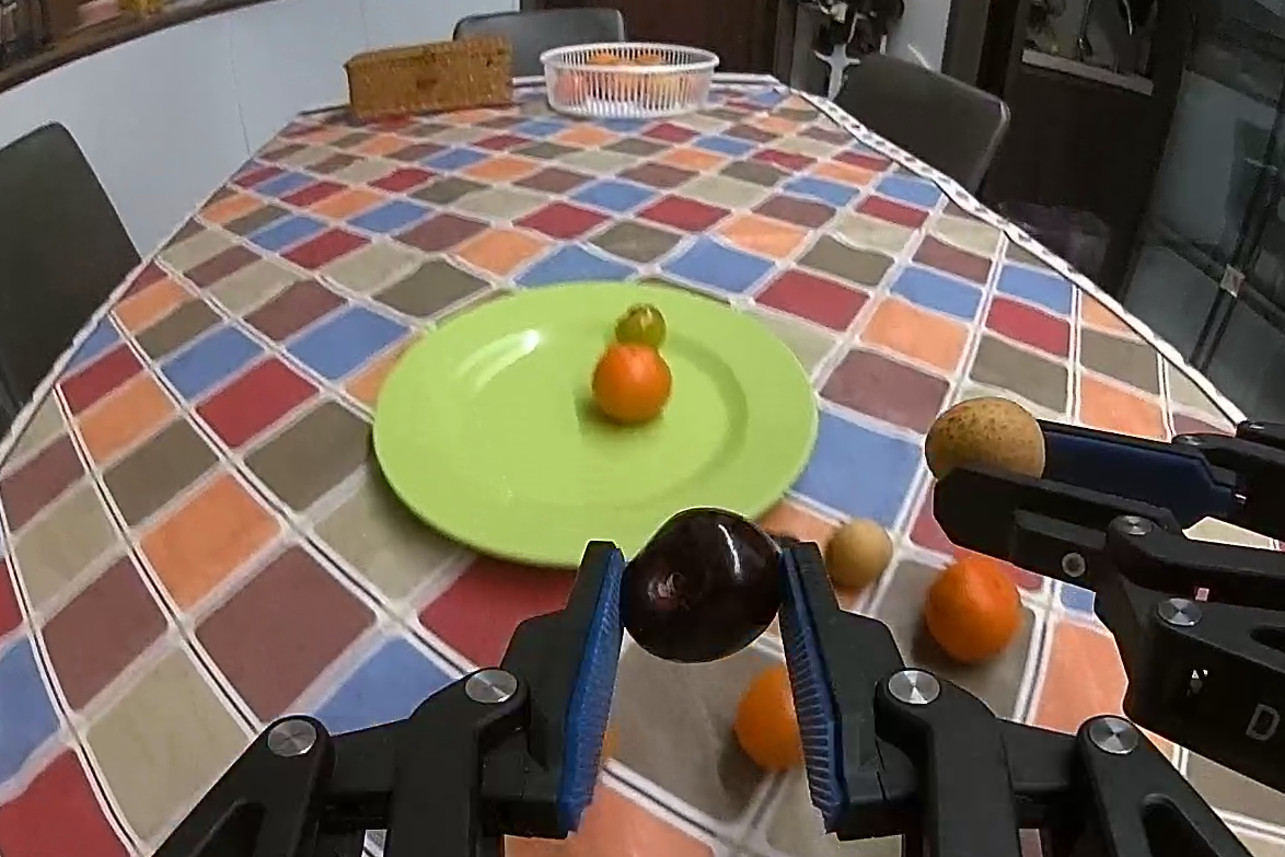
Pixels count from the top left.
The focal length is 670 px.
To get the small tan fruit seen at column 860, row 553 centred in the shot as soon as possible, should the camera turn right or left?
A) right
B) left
A
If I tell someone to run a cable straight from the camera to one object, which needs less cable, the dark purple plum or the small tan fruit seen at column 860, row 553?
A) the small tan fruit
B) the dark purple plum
B
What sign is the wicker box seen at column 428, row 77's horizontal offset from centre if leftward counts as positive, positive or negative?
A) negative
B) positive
B
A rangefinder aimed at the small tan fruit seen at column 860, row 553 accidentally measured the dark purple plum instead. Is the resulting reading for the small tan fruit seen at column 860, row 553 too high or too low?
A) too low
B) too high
A
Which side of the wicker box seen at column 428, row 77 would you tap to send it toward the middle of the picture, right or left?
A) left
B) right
A
